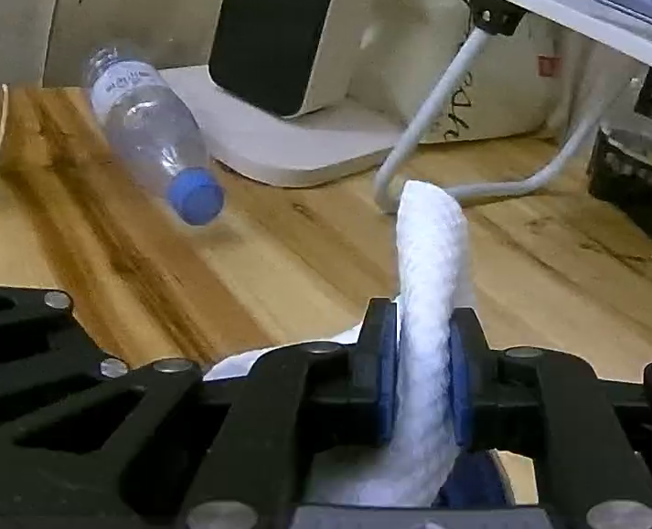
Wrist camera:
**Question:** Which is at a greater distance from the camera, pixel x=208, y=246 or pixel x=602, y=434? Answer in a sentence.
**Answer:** Of pixel x=208, y=246 and pixel x=602, y=434, the one with the larger depth is pixel x=208, y=246.

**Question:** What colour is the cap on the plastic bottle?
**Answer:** Blue

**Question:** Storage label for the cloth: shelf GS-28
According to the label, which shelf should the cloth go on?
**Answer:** Shelf GS-28

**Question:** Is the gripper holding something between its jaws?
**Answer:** Yes, it is

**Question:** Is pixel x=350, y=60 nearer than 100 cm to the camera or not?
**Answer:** Yes

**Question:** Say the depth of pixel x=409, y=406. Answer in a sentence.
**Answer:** Pixel x=409, y=406 is at a depth of 11.2 cm.

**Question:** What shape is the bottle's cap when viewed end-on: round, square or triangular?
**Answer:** Round

